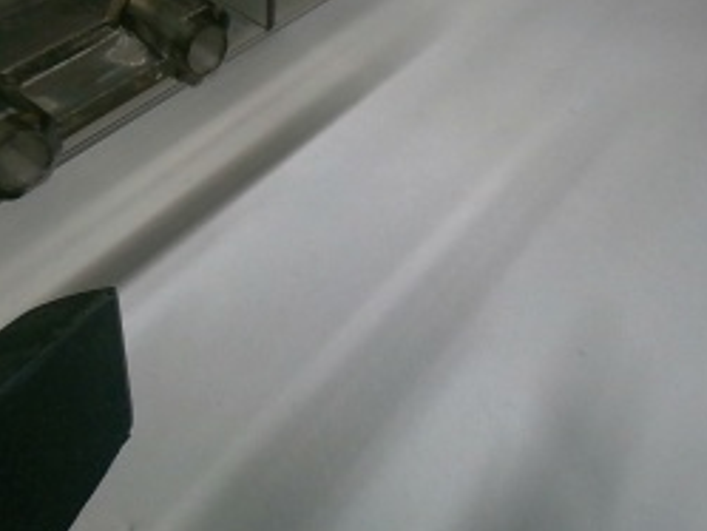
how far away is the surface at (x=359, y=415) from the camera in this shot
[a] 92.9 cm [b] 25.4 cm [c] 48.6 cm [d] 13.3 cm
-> d
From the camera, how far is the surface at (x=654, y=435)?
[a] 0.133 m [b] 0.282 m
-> a
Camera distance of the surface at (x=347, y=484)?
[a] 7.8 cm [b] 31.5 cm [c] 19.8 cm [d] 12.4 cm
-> d
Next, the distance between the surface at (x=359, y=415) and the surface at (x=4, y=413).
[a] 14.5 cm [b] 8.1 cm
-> b
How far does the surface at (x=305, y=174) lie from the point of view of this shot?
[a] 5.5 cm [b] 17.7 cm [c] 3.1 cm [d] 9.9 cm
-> b
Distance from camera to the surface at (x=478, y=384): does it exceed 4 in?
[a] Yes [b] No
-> a
